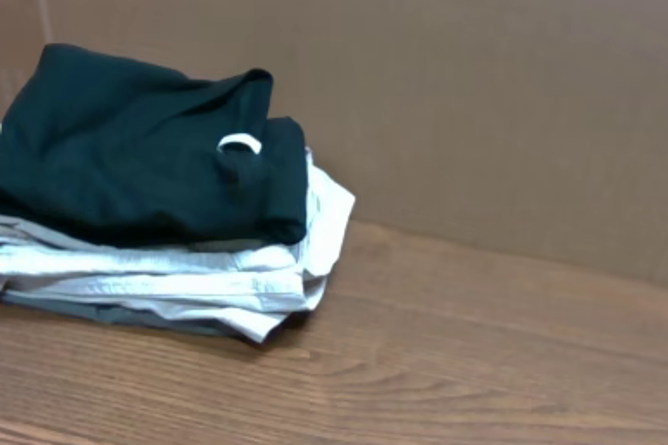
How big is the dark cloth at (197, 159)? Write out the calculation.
Physical size: about 21.3 cm
Edges: (0, 134), (306, 173)
Apparent size = sqrt((306 - 0)^2 + (173 - 134)^2) = 308 px
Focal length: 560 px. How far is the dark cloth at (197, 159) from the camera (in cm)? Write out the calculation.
Distance from the camera = focal length * physical size / apparent size = 560 * 21.3 / 308 = 38.7 cm
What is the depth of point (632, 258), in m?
0.604
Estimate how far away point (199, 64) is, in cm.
55.8
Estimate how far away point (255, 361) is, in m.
0.390
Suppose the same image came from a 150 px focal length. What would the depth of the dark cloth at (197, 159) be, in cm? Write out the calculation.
Distance from the camera = focal length * physical size / apparent size = 150 * 21.3 / 308 = 10.4 cm
